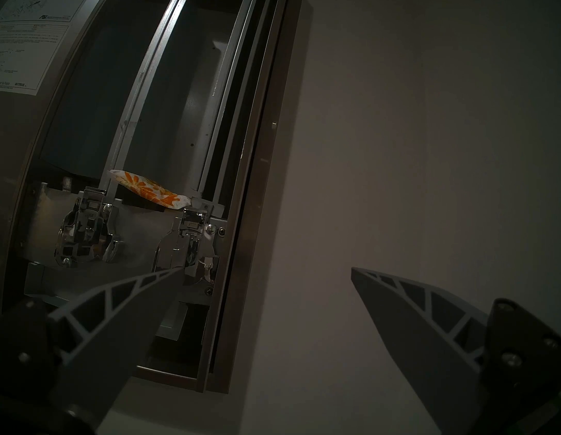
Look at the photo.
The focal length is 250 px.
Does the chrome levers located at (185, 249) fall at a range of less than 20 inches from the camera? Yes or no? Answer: yes
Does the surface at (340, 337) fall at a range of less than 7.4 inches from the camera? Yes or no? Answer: no
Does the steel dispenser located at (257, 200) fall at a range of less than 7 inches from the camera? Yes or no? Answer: no
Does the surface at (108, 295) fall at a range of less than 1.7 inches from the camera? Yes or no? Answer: no
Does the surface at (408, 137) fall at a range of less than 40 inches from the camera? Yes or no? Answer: yes
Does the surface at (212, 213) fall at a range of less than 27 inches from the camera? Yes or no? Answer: yes
